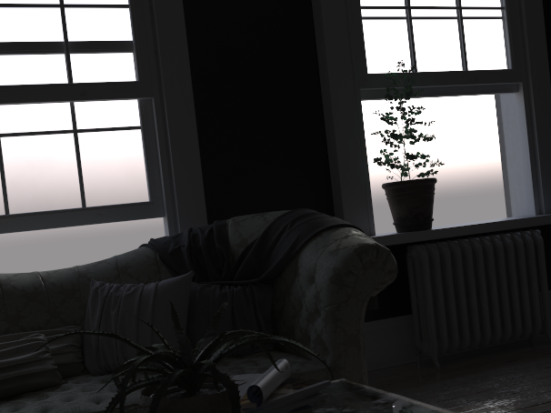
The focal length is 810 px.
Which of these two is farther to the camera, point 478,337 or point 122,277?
point 478,337

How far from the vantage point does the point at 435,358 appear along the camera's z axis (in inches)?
206

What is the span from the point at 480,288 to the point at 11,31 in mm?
3352

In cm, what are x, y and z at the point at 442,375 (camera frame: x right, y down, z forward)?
(105, 106, 502)

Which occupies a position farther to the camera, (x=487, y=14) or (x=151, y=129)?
(x=487, y=14)

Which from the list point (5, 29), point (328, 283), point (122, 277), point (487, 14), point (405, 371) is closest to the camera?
point (328, 283)

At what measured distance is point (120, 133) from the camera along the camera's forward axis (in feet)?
16.0

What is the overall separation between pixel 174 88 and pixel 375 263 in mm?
1932

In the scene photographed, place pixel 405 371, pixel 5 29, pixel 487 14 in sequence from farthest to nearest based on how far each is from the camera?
pixel 487 14
pixel 405 371
pixel 5 29

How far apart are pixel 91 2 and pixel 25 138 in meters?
0.89

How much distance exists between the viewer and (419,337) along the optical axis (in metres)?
5.39

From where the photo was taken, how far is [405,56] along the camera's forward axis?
221 inches

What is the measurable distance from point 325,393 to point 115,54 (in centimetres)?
309

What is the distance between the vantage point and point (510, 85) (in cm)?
597

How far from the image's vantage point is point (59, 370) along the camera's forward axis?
380 cm

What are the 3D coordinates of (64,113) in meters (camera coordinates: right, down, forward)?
(-1.23, -0.54, 4.77)

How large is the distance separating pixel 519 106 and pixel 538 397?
2551 millimetres

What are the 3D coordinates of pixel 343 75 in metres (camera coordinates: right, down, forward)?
(0.45, -0.86, 5.35)

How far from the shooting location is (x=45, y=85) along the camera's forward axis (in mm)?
4669

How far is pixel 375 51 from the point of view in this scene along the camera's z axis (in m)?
5.52

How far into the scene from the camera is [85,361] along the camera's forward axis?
153 inches

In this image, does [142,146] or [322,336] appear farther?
[142,146]

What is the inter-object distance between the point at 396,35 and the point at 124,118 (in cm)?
199
